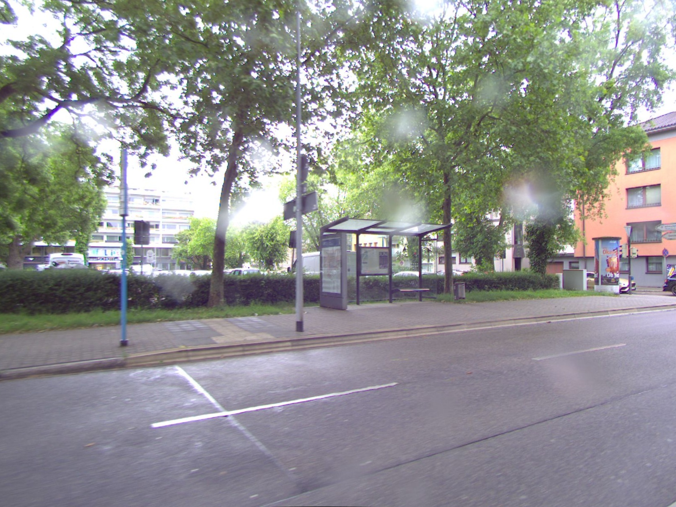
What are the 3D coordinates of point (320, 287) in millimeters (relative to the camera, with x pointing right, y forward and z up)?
(-599, 13931, -1089)

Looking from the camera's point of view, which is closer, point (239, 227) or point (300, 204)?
point (300, 204)

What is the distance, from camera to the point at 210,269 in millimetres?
12800

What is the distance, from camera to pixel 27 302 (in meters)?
11.0

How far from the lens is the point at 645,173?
112 ft

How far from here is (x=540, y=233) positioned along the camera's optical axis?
23.7 metres

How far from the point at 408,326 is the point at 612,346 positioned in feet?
13.1

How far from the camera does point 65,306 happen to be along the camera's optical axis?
37.9 feet

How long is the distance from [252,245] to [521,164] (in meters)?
48.0

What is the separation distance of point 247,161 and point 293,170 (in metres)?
7.82

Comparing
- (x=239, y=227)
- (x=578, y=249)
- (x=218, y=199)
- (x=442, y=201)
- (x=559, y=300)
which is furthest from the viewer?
(x=239, y=227)

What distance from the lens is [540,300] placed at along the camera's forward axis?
15773 mm

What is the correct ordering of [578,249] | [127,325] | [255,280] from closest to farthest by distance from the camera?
[127,325] < [255,280] < [578,249]

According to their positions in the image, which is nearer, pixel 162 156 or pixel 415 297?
pixel 415 297

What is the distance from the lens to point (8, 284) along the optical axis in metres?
10.8

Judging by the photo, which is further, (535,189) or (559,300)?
(535,189)

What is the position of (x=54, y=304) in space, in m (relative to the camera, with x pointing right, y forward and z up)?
(-7.97, 11.45, -1.39)

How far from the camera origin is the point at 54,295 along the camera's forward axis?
11.3 metres

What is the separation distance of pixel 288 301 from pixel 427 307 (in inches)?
185

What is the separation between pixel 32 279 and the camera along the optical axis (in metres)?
11.1

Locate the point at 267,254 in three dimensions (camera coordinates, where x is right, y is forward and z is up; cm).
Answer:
(-1063, 6211, -12)

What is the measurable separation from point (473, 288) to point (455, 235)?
11412mm

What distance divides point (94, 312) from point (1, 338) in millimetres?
2448
